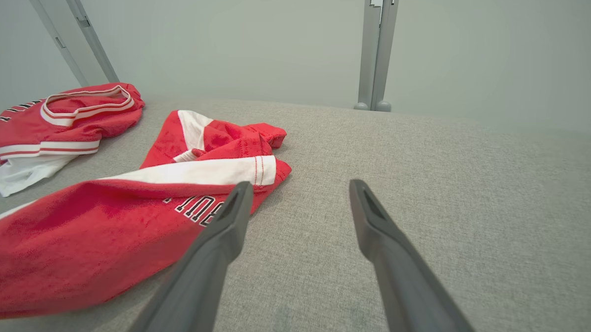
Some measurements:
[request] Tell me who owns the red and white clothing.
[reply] I can't tell who owns it from the photo.
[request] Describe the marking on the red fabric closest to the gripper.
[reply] White lettering with dark outlines
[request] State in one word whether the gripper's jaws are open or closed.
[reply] Open
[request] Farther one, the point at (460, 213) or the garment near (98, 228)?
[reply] The point at (460, 213)
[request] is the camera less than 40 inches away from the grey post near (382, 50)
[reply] Yes
